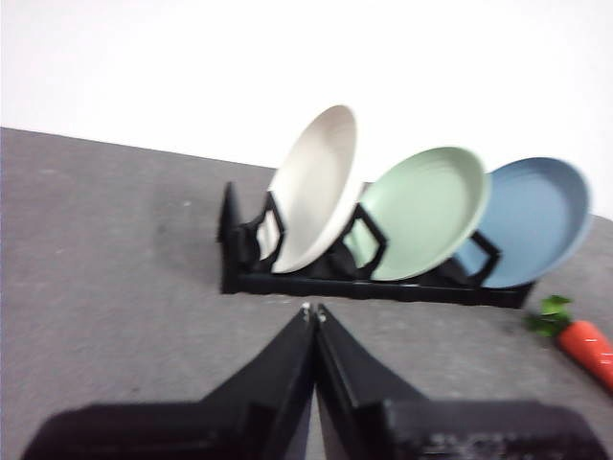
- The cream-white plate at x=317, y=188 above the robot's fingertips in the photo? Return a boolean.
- true
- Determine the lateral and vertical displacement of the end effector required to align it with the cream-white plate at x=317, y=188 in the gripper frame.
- right 0.2 in, down 2.3 in
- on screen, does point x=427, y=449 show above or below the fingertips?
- below
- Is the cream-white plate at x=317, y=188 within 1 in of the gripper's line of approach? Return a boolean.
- false
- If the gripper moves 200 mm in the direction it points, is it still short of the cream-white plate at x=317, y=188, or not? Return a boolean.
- true
